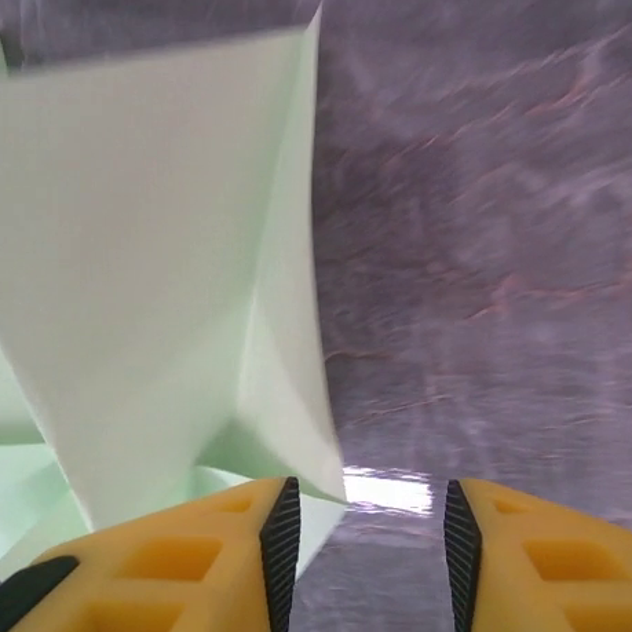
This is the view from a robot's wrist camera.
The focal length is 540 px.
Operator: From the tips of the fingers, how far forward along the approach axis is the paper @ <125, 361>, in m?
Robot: 0.025 m.
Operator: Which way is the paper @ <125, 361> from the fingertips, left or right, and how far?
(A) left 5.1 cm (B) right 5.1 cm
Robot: (A) left 5.1 cm
